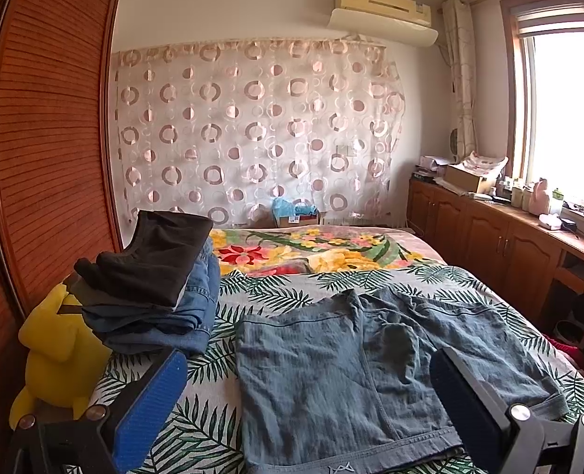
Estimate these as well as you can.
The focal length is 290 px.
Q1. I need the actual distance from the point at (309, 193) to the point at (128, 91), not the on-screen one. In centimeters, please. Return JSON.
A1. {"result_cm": 164.4}

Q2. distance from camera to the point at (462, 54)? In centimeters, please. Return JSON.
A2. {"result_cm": 162.9}

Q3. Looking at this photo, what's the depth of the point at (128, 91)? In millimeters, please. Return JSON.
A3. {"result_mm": 1754}

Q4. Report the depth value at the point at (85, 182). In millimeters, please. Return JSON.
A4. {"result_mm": 942}

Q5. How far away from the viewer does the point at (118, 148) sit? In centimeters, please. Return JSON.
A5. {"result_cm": 188.3}

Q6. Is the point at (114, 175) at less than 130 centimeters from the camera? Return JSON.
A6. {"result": false}

